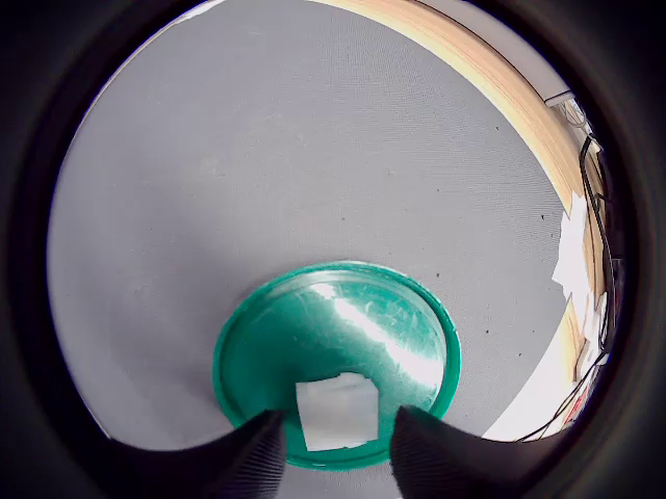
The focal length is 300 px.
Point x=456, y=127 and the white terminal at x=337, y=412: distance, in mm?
117 millimetres.
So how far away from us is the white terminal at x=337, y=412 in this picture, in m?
0.087 metres.
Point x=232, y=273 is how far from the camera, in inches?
3.5 inches.
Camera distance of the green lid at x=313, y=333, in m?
0.088 metres.
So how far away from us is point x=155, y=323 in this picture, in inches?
3.3 inches.
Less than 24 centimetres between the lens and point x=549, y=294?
Yes.
